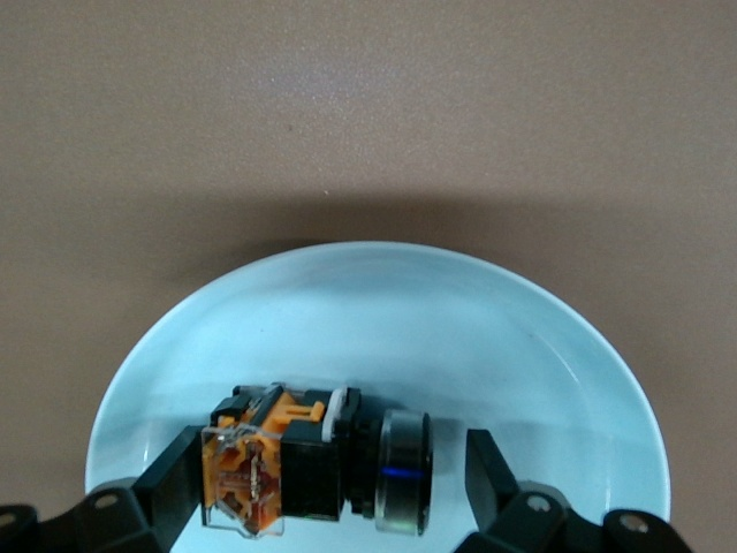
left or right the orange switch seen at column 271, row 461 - Left.
